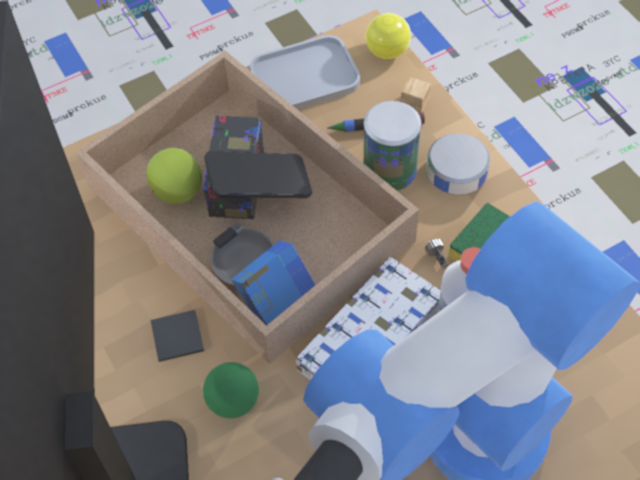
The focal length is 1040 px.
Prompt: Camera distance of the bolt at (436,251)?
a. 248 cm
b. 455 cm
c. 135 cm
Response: c.

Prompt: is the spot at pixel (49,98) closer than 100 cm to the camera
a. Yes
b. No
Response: b.

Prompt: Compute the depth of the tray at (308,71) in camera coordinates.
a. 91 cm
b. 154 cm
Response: b.

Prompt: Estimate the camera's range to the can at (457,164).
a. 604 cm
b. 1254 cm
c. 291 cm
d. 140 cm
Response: d.

